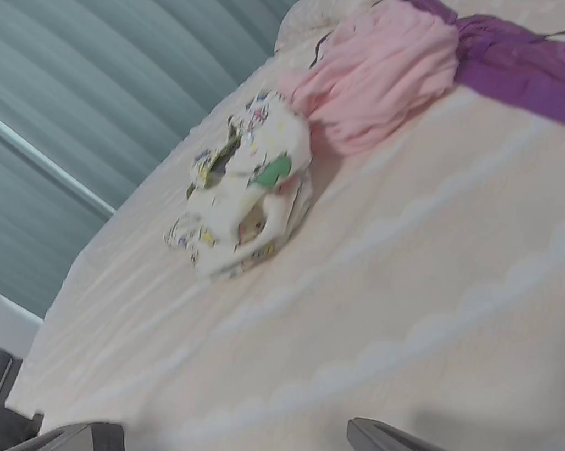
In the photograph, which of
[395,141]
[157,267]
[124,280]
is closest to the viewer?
[395,141]

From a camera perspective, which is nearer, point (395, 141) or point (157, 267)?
point (395, 141)

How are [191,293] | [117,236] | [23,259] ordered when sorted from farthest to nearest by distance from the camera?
1. [23,259]
2. [117,236]
3. [191,293]

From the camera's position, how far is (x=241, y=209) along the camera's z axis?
0.234 m

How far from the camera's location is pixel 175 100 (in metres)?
1.394

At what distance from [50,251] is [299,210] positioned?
2.233 m

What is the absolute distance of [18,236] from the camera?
5.019 ft

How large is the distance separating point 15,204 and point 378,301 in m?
2.232

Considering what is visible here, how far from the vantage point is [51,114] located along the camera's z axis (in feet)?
4.055

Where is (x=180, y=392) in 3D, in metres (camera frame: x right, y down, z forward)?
(-0.081, 0.138, 0.199)

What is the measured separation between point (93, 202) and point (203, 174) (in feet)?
5.386

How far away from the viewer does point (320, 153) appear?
1.017ft

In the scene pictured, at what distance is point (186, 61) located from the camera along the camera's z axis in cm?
130.9

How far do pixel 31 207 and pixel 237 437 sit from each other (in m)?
2.123

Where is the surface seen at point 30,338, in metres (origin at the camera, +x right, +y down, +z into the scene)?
(-2.289, 0.966, 1.801)

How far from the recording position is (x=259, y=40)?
1.335 m

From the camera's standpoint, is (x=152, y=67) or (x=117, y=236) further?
(x=152, y=67)

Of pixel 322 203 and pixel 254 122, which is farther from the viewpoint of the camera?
pixel 254 122

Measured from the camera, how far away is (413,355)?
0.129 metres

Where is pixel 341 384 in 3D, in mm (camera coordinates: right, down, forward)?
(35, 83, 139)

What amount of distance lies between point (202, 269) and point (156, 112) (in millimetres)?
1430

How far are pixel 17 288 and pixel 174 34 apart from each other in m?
2.358

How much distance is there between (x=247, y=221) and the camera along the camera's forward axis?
239 mm
